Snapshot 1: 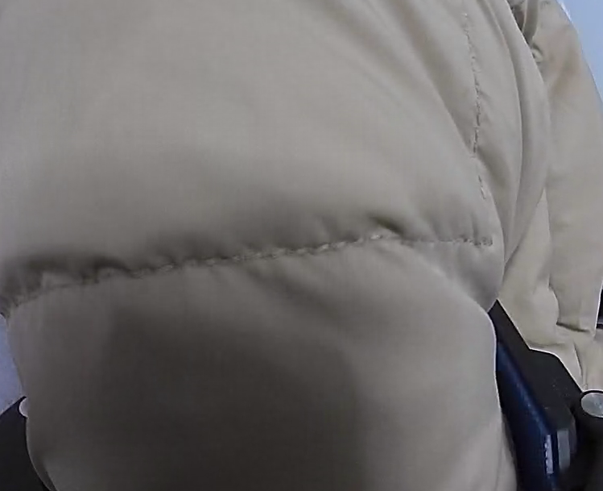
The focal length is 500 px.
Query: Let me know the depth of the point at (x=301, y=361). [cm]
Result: 5.6
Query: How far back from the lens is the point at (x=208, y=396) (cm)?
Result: 5.4
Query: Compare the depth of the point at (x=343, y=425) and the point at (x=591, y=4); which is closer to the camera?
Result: point at (x=343, y=425)
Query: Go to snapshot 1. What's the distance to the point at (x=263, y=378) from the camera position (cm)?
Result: 5.5
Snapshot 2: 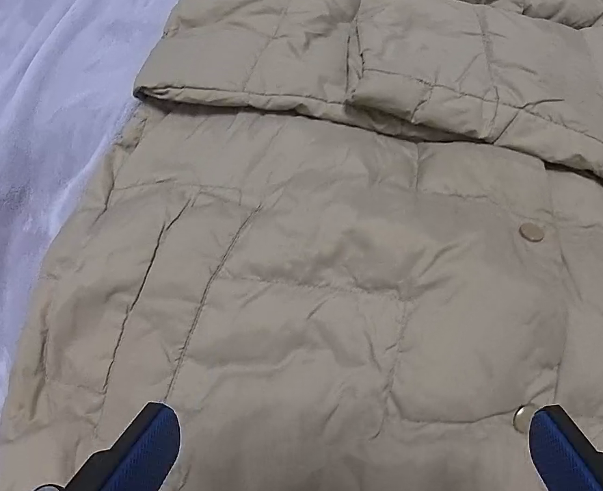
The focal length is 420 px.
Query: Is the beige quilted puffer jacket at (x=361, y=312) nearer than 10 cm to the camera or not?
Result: No
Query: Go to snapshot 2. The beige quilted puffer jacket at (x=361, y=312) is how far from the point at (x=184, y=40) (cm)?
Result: 24.0
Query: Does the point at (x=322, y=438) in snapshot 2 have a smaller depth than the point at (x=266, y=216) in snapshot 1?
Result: No
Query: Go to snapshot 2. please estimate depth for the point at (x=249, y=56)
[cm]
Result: 27.8
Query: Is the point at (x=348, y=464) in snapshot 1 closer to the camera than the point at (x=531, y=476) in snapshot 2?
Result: Yes
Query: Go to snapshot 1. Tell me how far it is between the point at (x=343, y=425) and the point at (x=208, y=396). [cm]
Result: 1.6
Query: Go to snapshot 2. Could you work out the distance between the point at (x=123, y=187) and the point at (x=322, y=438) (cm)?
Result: 19.2
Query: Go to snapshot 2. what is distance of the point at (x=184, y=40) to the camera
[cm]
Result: 28.7
